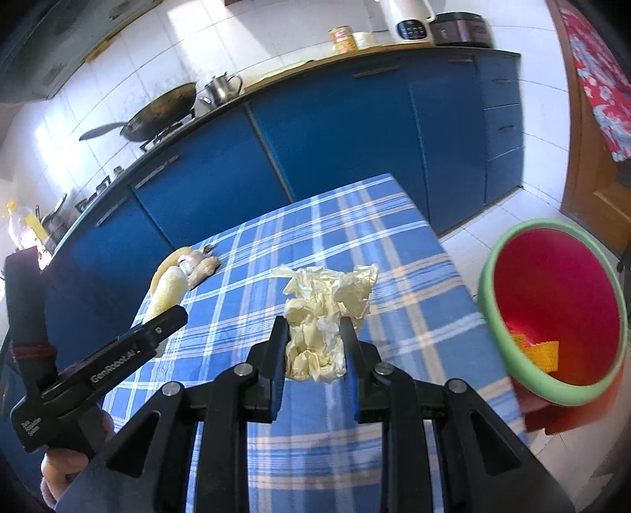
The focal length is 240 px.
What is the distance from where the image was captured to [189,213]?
0.604m

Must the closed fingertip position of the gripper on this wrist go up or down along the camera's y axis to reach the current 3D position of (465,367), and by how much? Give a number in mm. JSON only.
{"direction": "down", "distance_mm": 49}

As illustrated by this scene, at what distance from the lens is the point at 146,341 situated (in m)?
0.114

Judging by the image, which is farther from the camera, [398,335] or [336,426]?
[398,335]

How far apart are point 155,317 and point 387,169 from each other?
734mm

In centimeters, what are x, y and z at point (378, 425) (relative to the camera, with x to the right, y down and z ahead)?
(4.9, 12.5, 14.9)

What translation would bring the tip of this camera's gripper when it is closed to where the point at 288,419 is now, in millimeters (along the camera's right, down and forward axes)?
(-23, 100, 47)

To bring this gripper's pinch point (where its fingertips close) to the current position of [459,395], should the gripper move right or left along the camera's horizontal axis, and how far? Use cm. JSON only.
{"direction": "right", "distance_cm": 4.5}

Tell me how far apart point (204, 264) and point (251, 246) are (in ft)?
0.287

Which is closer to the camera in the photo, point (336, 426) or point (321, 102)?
point (336, 426)

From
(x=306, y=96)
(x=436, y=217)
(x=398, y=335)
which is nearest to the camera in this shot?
(x=398, y=335)

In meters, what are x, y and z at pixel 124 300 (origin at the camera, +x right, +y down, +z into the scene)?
(-0.687, 0.142, 0.675)

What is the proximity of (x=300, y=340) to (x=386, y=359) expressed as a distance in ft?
0.374

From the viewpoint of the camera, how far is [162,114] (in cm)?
54.9

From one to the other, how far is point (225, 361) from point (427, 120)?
0.837 m

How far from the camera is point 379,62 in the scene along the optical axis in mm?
491

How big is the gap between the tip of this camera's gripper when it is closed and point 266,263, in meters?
0.235

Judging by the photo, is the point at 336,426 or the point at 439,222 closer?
the point at 336,426

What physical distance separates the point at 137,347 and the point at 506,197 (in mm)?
1487

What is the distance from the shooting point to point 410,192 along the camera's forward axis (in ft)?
2.560

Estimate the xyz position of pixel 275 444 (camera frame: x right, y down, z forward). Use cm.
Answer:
(-3.3, 15.6, 16.1)

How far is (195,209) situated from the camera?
1.980 feet

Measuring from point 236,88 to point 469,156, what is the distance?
976mm

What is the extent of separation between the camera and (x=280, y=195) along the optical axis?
2.168ft

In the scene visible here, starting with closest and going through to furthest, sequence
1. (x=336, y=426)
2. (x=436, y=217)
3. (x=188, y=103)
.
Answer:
(x=336, y=426) → (x=188, y=103) → (x=436, y=217)

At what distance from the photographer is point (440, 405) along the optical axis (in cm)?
6.0

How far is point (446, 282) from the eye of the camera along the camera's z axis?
21.7 centimetres
